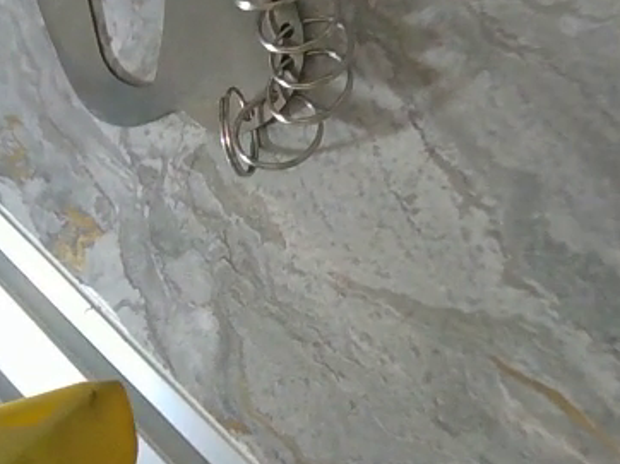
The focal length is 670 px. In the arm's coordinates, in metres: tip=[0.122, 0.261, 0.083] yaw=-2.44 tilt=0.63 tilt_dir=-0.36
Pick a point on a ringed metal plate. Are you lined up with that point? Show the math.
Ringed metal plate: pixel (211, 53)
Going straight down, the gripper lands at: (512, 334)
Error right in the picture ~ -0.079 m
Error up in the picture ~ 0.074 m
Picture right, in the arm's axes = (cos(yaw), sin(yaw)) = (cos(-2.44), sin(-2.44)) = (-0.764, -0.645)
Picture up, in the arm's axes = (-sin(yaw), cos(yaw)) = (0.645, -0.764)
Move = error right * picture right + error up * picture up = -0.079 * (-0.764, -0.645) + 0.074 * (0.645, -0.764) = (0.108, -0.006) m
New position = tip + move = (0.122, 0.261) + (0.108, -0.006) = (0.230, 0.255) m
Distance to move = sqrt(0.108**2 + (-0.006)**2) = 0.108 m
Lined up (within 0.02 m)? 0.108 >= 0.02, so no
